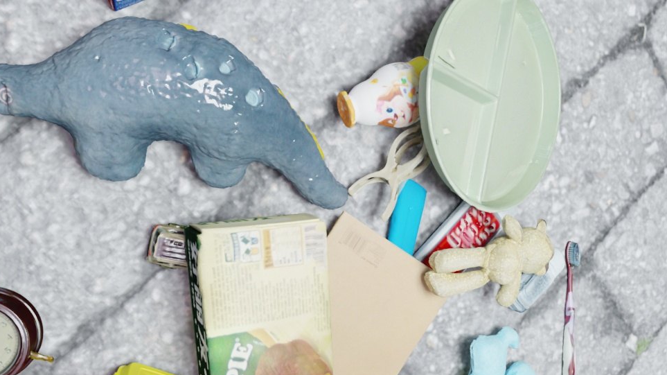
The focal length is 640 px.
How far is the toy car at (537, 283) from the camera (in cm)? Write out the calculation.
Endpoints: (564, 252), (509, 308)
Actual size: about 9.1 cm
Size in pixels = sqrt((564 - 509)^2 + (308 - 252)^2) = 78 px
Distance from the camera = focal length * actual size / size in pixels = 640 * 9.1 / 78 = 74.7 cm
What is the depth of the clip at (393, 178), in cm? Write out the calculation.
Endpoints: (417, 124), (350, 195)
Actual size: about 10.0 cm
Size in pixels = sqrt((417 - 350)^2 + (195 - 124)^2) = 98 px
Distance from the camera = focal length * actual size / size in pixels = 640 * 10.0 / 98 = 65.3 cm
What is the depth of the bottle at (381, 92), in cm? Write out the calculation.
Endpoints: (345, 125), (427, 59)
Actual size: about 10.4 cm
Size in pixels = sqrt((427 - 345)^2 + (125 - 59)^2) = 105 px
Distance from the camera = focal length * actual size / size in pixels = 640 * 10.4 / 105 = 63.4 cm
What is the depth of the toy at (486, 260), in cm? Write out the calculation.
Endpoints: (426, 287), (546, 225)
Actual size: about 14.4 cm
Size in pixels = sqrt((546 - 426)^2 + (287 - 225)^2) = 135 px
Distance from the camera = focal length * actual size / size in pixels = 640 * 14.4 / 135 = 68.3 cm
